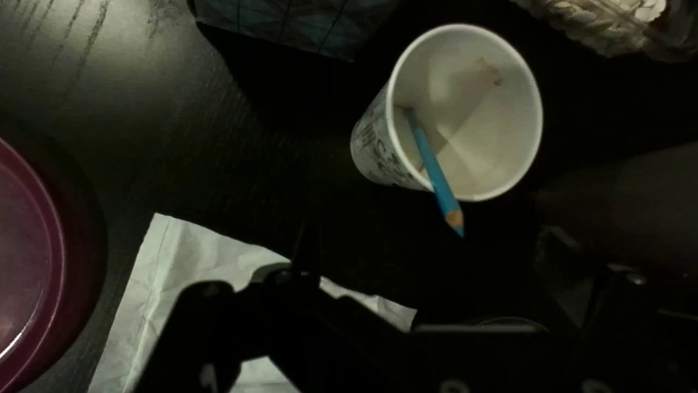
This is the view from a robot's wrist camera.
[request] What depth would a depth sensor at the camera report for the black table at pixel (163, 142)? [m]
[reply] 0.260 m
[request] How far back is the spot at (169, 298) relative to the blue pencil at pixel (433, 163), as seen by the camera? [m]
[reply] 0.049 m
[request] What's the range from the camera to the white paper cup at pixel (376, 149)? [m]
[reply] 0.227 m
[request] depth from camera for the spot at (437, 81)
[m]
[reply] 0.246 m
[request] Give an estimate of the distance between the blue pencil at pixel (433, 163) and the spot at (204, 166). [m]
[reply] 0.155 m
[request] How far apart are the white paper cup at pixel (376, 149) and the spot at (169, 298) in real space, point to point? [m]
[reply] 0.156 m
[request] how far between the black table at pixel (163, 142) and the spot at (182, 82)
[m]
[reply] 0.042 m
